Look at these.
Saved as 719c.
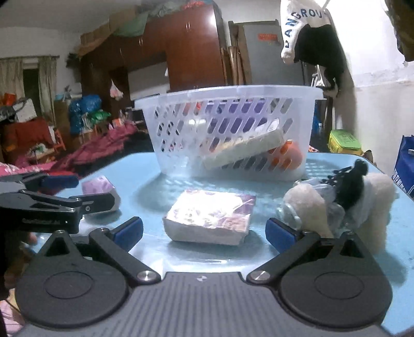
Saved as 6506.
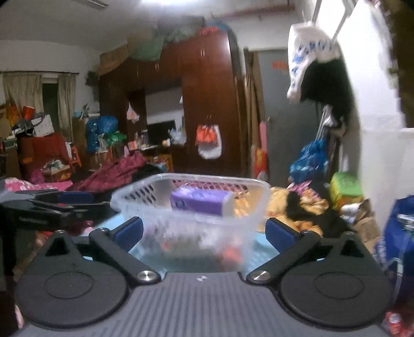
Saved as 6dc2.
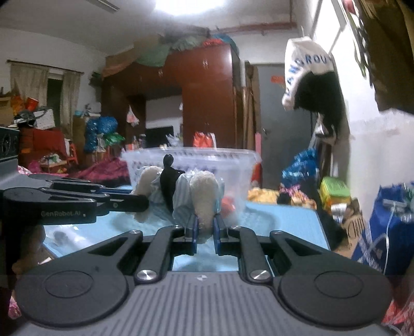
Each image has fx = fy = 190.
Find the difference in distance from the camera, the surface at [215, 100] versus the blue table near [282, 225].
7.2 feet

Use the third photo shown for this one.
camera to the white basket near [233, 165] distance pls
1.0 feet

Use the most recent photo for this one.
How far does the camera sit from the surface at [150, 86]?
9.4 feet

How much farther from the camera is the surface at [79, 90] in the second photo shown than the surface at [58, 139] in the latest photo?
1.8 feet

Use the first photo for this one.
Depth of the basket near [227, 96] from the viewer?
0.7 feet

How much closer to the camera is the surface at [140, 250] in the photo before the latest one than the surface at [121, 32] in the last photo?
8.0 feet

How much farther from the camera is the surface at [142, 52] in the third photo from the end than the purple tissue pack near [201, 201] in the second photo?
6.6 feet

